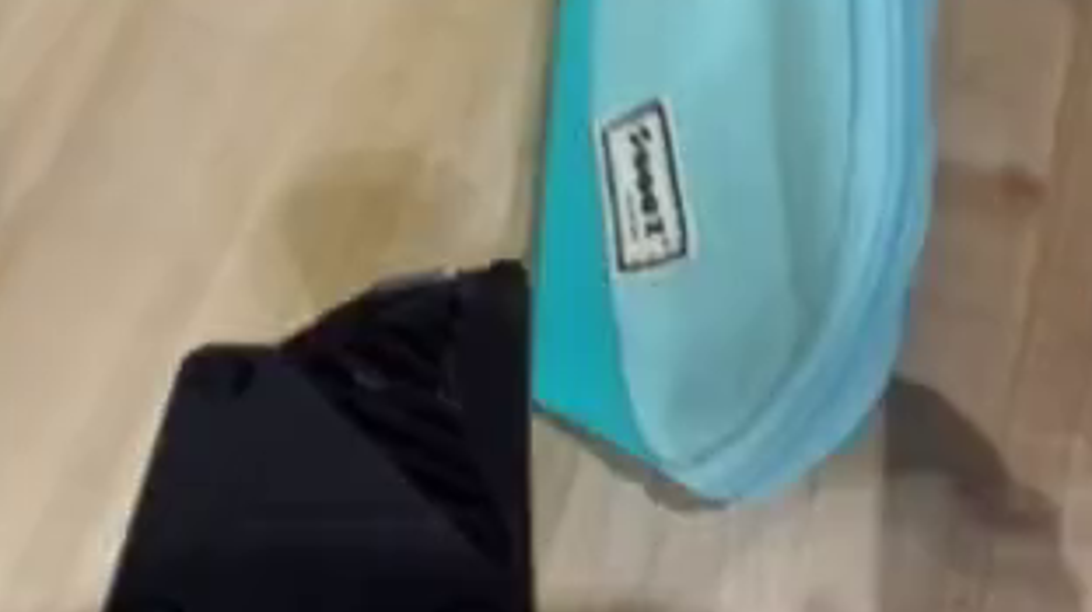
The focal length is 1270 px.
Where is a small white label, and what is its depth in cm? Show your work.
Position in the image: (642, 190)
Opposite edges: (633, 108), (653, 268)
Span in pixels = √((653 − 633)² + (268 − 108)²) = 161 px
Actual span ≈ 3.1 cm
Distance = focal length × actual span / span in pixels = 1270 × 3.1 / 161 = 24.5 cm
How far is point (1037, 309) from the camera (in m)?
0.304
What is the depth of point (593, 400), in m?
0.243
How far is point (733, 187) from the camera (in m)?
0.212
